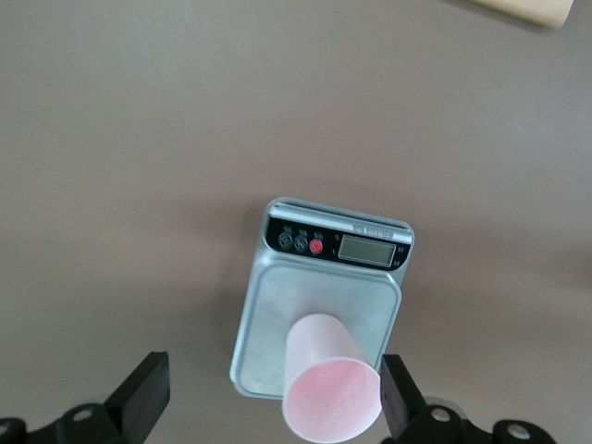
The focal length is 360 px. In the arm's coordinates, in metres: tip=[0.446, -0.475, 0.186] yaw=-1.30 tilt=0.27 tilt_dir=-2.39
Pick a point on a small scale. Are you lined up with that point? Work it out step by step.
Small scale: at (296, 295)
Where the gripper would land: (262, 235)
Gap right in the image ≈ 0.028 m
Gap up in the image ≈ -0.057 m
Image right, in the arm's axes = (cos(yaw), sin(yaw)) = (cos(-1.30), sin(-1.30)) = (0.267, -0.964)
Image up, in the arm's axes = (-sin(yaw), cos(yaw)) = (0.964, 0.267)
Move = gap right * image right + gap up * image up = 0.028 * (0.267, -0.964) + (-0.057) * (0.964, 0.267) = (-0.047, -0.042) m
New position = tip + move = (0.446, -0.475) + (-0.047, -0.042) = (0.399, -0.517) m
Distance to move = sqrt((-0.047)^2 + (-0.042)^2) = 0.063 m
Lined up (within 0.02 m)? 0.063 >= 0.02, so no
